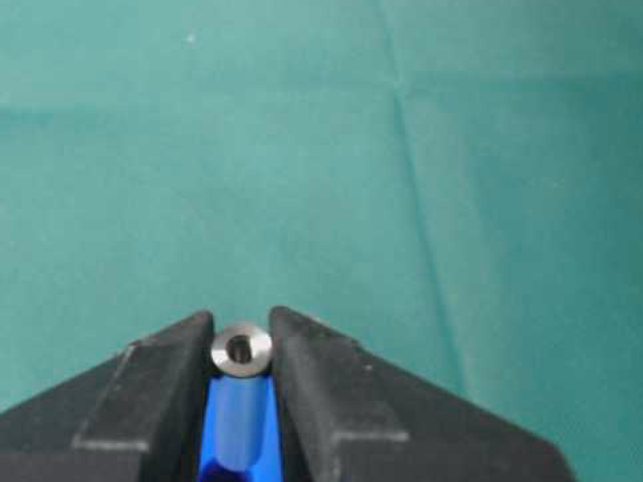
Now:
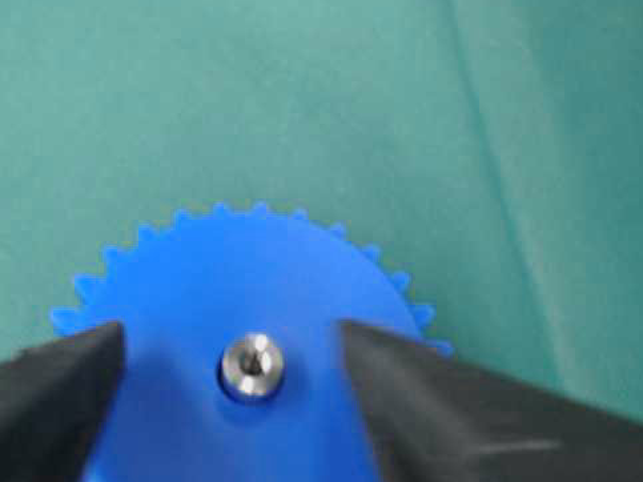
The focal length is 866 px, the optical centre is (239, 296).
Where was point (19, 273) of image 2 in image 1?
[41, 386]
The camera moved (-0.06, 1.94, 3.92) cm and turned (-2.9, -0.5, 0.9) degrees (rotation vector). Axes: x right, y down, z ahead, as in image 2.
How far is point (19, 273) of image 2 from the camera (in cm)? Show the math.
Same point in image 1: (41, 386)
Lens distortion: small
Without the rotation = (41, 386) rotated by (2.9, 0.5, -0.9) degrees = (51, 345)
Shift in y = 345 - 273 = 72 px
Pixels from centre = 345 - 296 = 49 px
Depth = (focal length × move down - pixels from centre × move ahead) / shift = (866 × 1.94 - 49 × 3.92) / 72 = (1680.04 - 192.08) / 72 = 1487.96 / 72 = 20.7 cm
